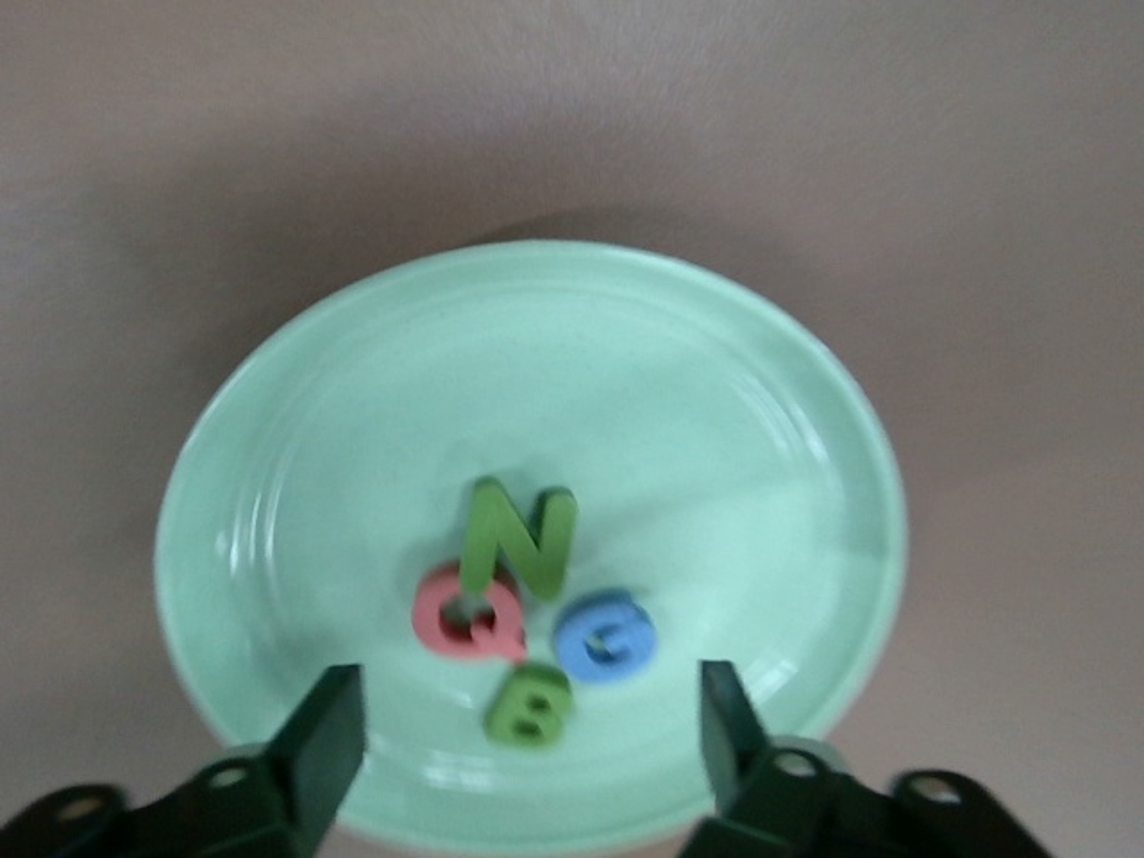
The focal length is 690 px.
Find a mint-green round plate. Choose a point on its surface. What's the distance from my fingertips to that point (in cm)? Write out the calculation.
Where the fingertips would meet: pixel (530, 683), depth ≈ 16.4 cm
Mint-green round plate: pixel (324, 412), depth ≈ 17.8 cm
Ahead = object depth − fingertip depth = 17.8 − 16.4 = 1.4 cm
Right of the fingertips ≈ -5.4 cm
Down from the fingertips ≈ -6.5 cm
Total distance = √(ahead² + right² + down²) = √(1.4² + (-5.4)² + (-6.5)²) = 8.6 cm
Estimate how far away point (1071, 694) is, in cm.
25.7
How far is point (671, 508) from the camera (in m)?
0.20
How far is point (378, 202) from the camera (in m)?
0.16
